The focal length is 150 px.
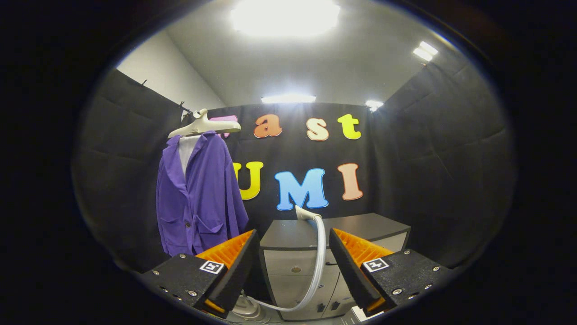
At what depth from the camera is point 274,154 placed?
1.08m

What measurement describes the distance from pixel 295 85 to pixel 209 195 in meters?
3.08

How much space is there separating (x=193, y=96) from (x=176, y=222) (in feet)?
8.72

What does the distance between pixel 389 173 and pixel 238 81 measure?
3.17 m

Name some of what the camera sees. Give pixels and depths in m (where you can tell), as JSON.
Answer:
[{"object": "long strip", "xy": [288, 98], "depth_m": 2.946}, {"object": "plain white wall", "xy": [162, 72]}, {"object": "looping hose", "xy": [318, 266]}, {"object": "cabinet", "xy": [288, 234], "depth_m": 0.498}, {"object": "small round knob", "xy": [296, 269], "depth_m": 0.377}, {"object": "black cloth wall", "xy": [432, 171]}]

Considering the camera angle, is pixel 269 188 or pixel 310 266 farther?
pixel 269 188

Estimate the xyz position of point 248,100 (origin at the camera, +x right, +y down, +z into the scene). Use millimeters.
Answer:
(-1131, -1923, 3175)

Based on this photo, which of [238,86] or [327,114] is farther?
[238,86]

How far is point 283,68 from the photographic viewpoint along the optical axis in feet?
7.00

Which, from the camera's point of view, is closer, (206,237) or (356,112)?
(206,237)

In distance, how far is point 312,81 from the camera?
8.125ft

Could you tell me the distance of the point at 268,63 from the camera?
197.1 centimetres

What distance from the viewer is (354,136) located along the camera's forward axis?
1.09 meters

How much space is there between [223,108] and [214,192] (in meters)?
1.08

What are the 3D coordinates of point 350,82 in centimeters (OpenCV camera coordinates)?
(114.2, -200.4, 236.5)

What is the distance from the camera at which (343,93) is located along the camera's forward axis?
9.167 ft

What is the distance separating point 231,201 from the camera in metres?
0.47

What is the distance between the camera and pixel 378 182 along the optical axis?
3.092ft
